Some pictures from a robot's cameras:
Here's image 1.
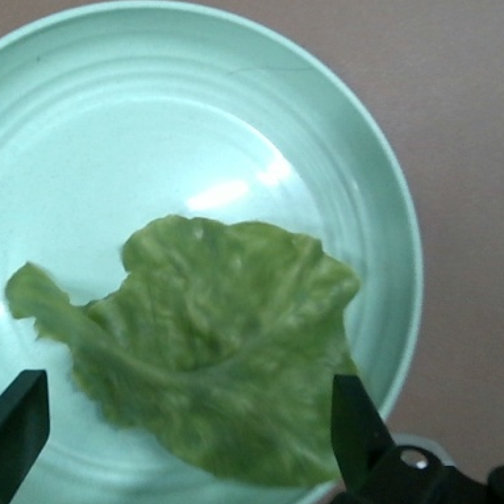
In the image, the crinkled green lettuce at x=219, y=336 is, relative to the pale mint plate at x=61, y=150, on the right.
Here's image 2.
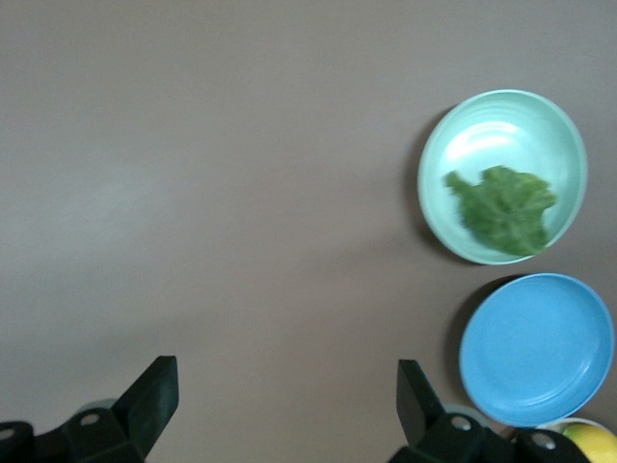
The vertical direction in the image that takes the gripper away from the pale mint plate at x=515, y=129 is down.
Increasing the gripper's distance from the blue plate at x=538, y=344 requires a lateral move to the left.
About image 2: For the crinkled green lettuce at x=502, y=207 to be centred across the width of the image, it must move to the left.
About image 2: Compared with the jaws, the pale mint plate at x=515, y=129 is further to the right in the image.
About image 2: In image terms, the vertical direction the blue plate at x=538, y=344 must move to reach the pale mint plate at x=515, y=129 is up.
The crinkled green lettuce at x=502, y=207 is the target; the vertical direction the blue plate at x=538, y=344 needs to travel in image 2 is up.
